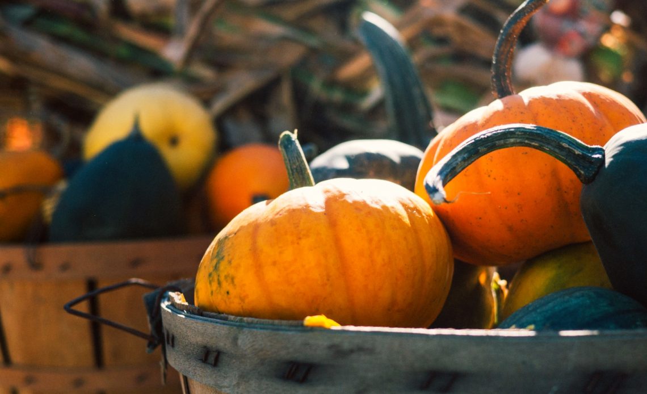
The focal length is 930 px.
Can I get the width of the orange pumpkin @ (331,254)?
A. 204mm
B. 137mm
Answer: B
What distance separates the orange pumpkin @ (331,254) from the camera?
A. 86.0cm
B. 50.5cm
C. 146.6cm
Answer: B
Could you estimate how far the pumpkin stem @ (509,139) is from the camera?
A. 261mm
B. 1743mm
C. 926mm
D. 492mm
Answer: D
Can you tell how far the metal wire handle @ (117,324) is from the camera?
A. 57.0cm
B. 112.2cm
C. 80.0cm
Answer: A
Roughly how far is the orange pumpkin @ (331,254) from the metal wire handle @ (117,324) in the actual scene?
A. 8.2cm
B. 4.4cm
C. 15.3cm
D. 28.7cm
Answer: C
